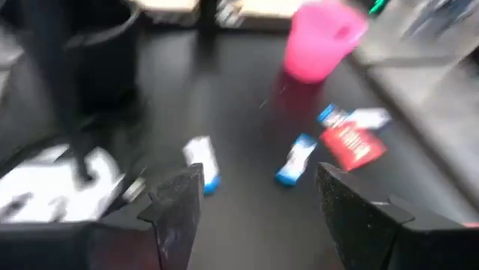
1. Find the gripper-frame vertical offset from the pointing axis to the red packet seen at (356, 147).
down by 123mm
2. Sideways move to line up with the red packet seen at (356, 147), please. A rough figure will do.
right by 203mm
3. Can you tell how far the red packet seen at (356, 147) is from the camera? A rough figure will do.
440mm
